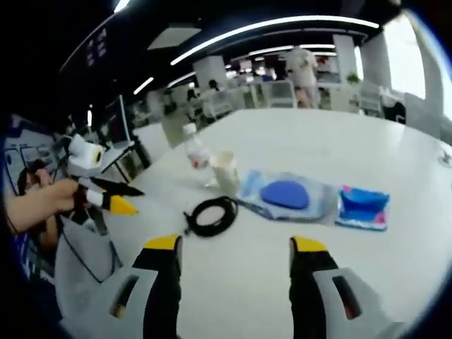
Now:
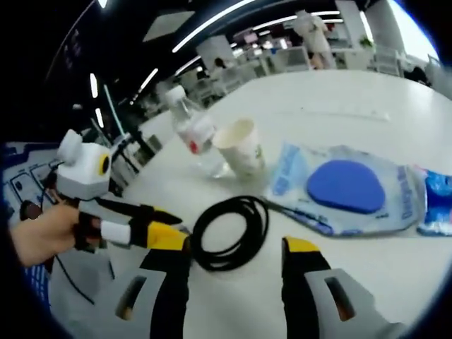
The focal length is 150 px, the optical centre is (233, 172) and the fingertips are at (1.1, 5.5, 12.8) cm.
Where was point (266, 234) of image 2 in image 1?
[235, 216]
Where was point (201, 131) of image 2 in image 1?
[203, 155]
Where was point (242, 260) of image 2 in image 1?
[220, 230]
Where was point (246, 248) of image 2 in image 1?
[223, 223]
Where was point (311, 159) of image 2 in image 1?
[266, 179]
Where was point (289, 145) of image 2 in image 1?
[253, 170]
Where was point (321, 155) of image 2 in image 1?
[273, 177]
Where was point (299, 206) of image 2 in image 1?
[255, 203]
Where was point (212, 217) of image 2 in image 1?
[203, 207]
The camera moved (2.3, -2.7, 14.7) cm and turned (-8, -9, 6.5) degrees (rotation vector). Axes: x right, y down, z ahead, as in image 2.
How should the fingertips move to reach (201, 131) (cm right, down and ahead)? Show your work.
Match in image 1: (203, 155)
Lens distortion: too large to triangulate
Depth ≈ 22.0 cm
Right of the camera ≈ -4.8 cm
Down from the camera ≈ -6.3 cm
Offset = (right, down, depth) − fingertips = (-4.8, -6.3, 22.0) − (1.1, 5.5, 12.8) = (-5.9, -11.8, 9.2) cm
Between the fingers? no
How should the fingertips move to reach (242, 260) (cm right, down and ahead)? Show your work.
Match in image 1: (220, 230)
Lens distortion: too large to triangulate
Depth ≈ 14.5 cm
Right of the camera ≈ 1.1 cm
Down from the camera ≈ 9.8 cm
Offset = (right, down, depth) − fingertips = (1.1, 9.8, 14.5) − (1.1, 5.5, 12.8) = (0.0, 4.3, 1.7) cm
Between the fingers? no
